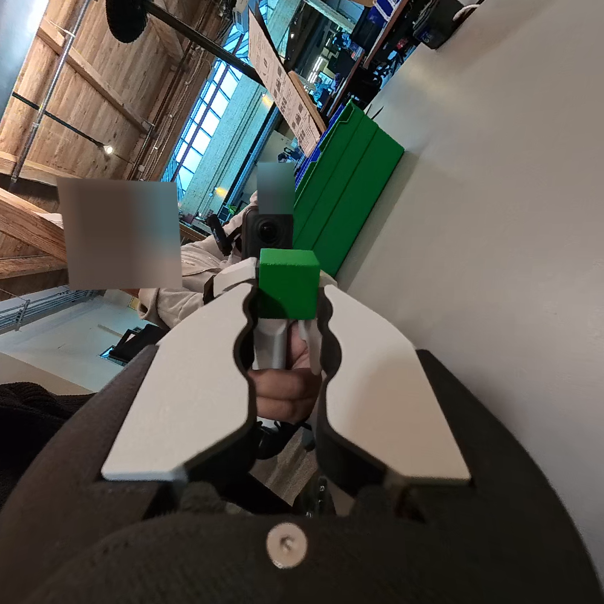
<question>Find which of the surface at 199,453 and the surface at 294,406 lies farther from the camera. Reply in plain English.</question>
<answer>The surface at 294,406 is the farther one.</answer>
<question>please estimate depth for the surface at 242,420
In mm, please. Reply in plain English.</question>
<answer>I'd say 73 millimetres.</answer>
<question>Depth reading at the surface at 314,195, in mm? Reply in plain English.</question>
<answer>About 474 millimetres.</answer>
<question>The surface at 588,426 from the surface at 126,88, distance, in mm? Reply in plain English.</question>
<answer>I get 5881 millimetres.</answer>
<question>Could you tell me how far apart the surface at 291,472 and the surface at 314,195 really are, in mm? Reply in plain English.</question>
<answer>About 1916 millimetres, straight-line.</answer>
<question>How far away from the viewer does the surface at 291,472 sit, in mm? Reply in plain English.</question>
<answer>The depth is 2001 millimetres.</answer>
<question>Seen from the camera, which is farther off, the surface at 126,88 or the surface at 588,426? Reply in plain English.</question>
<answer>The surface at 126,88 is the farther one.</answer>
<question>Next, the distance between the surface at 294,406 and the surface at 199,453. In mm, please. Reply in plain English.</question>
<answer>Roughly 180 millimetres.</answer>
